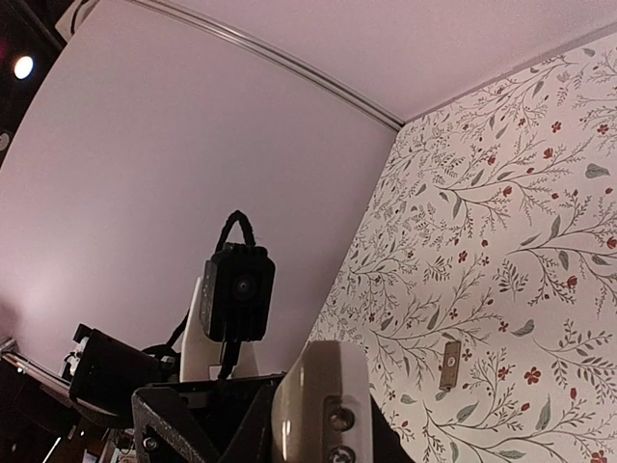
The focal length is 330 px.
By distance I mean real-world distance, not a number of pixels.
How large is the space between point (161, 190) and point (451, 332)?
0.665 metres

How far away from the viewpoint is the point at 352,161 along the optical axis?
839mm

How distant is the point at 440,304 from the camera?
405mm

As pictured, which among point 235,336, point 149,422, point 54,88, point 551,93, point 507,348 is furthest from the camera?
point 54,88

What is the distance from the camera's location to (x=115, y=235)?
68.6 cm

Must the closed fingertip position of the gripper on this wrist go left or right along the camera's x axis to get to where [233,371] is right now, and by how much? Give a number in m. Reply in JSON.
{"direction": "left", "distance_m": 0.048}

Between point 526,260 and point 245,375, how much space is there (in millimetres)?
300

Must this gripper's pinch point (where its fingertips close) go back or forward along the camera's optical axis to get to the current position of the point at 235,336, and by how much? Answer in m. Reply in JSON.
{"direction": "forward", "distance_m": 0.084}

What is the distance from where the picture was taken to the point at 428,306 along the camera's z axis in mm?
426

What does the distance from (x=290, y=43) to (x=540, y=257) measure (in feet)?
2.324

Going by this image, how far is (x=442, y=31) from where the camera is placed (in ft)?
1.551

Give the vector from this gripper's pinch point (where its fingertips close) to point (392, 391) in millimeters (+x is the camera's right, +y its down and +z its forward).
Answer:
(112, 167, 311)

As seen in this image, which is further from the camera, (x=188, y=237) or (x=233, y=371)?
(x=188, y=237)

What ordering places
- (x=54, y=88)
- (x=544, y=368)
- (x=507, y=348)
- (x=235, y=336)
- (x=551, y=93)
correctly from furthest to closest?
(x=54, y=88) > (x=551, y=93) > (x=507, y=348) > (x=544, y=368) > (x=235, y=336)

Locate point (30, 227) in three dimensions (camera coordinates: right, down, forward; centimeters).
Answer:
(-70.2, -0.8, 61.9)

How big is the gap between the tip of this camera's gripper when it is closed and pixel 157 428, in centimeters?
7.4

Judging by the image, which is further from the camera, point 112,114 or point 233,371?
point 112,114

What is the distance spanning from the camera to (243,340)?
18.1 cm

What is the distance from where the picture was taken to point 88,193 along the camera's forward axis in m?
0.664

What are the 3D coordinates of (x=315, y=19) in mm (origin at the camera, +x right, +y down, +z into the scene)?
(11, -440, 594)

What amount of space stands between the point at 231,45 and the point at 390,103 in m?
0.442

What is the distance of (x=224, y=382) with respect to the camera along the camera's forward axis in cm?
16.5

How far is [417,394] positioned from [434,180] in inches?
14.19

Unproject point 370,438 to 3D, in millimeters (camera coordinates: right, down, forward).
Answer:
(13, 44, 60)

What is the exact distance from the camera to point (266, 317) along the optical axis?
0.187 meters

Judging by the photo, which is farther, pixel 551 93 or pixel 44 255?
pixel 44 255

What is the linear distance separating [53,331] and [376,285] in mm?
795
